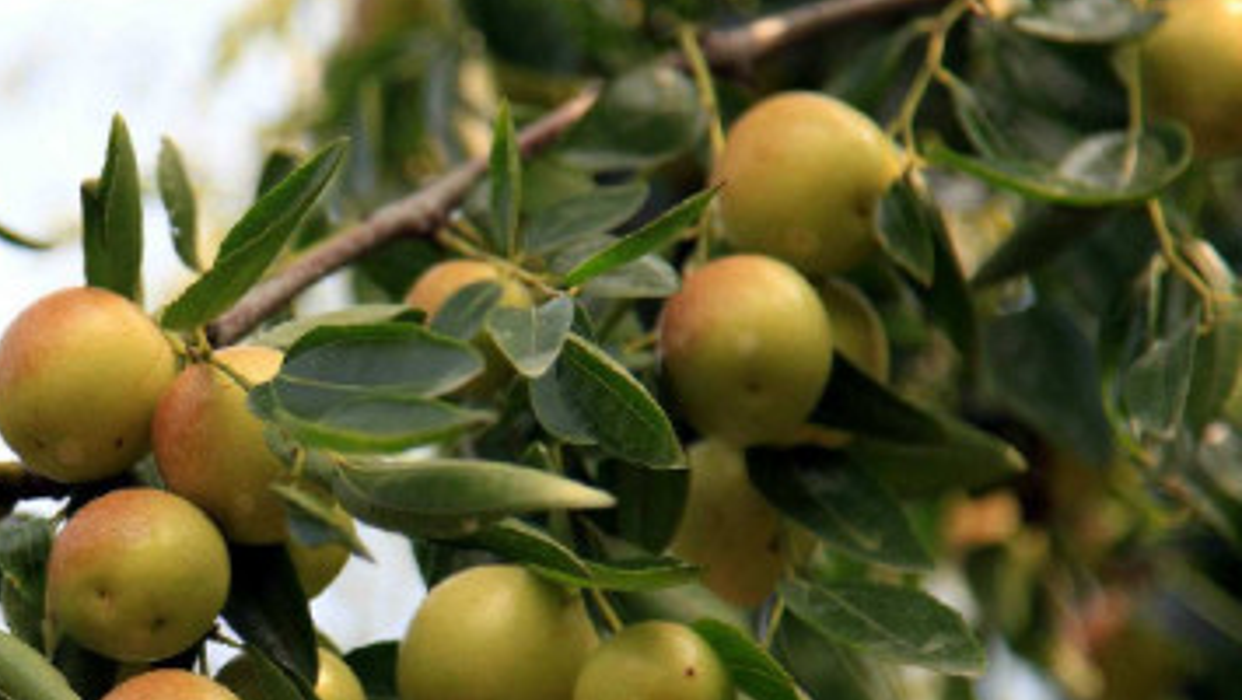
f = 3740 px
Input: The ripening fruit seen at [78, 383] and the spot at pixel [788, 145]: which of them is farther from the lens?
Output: Of the ripening fruit seen at [78, 383] and the spot at pixel [788, 145], the more distant from the viewpoint is the spot at pixel [788, 145].
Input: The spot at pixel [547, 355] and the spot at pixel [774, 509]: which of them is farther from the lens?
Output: Of the spot at pixel [547, 355] and the spot at pixel [774, 509], the more distant from the viewpoint is the spot at pixel [774, 509].
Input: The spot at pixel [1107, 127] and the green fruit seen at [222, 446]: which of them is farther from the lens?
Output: Of the spot at pixel [1107, 127] and the green fruit seen at [222, 446], the more distant from the viewpoint is the spot at pixel [1107, 127].
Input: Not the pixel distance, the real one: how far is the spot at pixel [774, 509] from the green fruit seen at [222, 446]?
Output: Going straight from the spot at pixel [774, 509] to the green fruit seen at [222, 446] covers 12.0 cm.
